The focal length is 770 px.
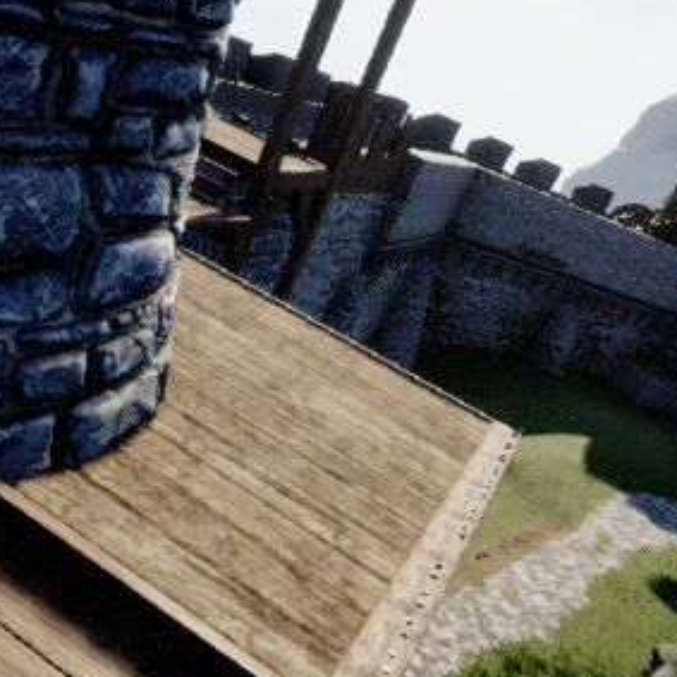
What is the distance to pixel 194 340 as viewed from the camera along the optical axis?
6.64 m

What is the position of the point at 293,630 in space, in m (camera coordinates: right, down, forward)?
(-0.24, 1.50, 3.76)

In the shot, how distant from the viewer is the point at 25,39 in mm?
3308

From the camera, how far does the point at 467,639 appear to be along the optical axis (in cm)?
1415

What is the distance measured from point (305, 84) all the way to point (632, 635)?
529 inches

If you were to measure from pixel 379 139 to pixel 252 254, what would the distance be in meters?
5.65

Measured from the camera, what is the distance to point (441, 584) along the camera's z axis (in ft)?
15.4

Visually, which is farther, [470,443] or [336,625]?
[470,443]

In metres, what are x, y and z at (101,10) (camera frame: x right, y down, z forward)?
(-1.08, -1.44, 3.57)

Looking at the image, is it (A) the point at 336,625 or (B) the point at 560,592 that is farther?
(B) the point at 560,592

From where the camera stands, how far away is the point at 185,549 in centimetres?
397

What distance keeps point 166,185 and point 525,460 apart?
23.4 m

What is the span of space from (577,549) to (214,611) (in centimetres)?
1834

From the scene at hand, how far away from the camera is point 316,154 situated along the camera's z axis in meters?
17.1

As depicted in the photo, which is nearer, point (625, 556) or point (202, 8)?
point (202, 8)

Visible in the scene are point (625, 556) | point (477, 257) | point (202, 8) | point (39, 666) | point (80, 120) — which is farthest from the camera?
point (477, 257)

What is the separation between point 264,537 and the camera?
4408mm

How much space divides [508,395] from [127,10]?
29450 mm

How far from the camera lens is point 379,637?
396cm

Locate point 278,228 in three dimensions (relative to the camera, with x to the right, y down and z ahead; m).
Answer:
(-1.40, -2.31, 17.29)

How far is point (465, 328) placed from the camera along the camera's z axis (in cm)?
3523

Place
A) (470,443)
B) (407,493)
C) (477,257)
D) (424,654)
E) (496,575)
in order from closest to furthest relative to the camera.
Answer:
1. (407,493)
2. (470,443)
3. (424,654)
4. (496,575)
5. (477,257)

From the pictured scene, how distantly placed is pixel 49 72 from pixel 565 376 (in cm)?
3544
